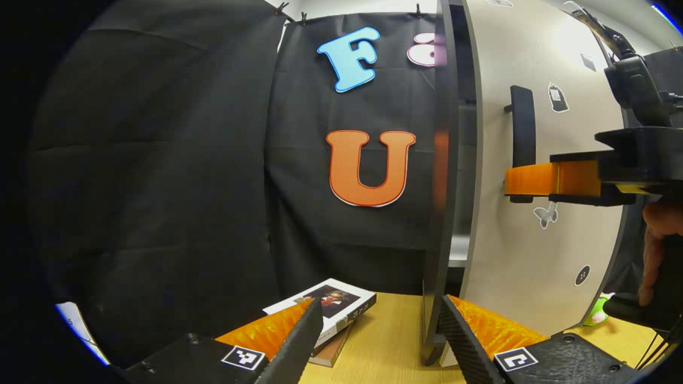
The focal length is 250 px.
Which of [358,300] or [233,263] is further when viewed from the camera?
[233,263]

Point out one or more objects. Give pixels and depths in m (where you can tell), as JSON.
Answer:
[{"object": "wooden table", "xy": [392, 367], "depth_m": 0.400}, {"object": "handle", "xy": [522, 120]}, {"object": "cabinet door", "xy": [549, 239]}, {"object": "book", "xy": [331, 303], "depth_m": 0.538}]

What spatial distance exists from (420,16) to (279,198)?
106.9 centimetres

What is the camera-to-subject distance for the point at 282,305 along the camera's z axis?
0.519 m

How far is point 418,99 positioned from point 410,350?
0.891 meters

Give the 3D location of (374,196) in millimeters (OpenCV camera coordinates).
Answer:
(112, 19, 812)

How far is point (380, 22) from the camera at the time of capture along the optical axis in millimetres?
793

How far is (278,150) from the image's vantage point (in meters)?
0.887

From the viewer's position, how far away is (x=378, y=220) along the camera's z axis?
80.9 cm

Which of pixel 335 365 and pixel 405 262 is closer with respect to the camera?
pixel 335 365

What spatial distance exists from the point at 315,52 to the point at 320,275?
1037 mm

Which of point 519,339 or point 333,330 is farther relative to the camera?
point 333,330

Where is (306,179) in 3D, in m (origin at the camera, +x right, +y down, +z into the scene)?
(-0.130, -0.051, 0.873)

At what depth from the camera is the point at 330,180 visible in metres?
0.854

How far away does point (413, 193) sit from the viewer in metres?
0.772

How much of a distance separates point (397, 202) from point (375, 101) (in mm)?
425

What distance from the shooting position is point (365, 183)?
32.32 inches

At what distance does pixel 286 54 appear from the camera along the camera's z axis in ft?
2.860
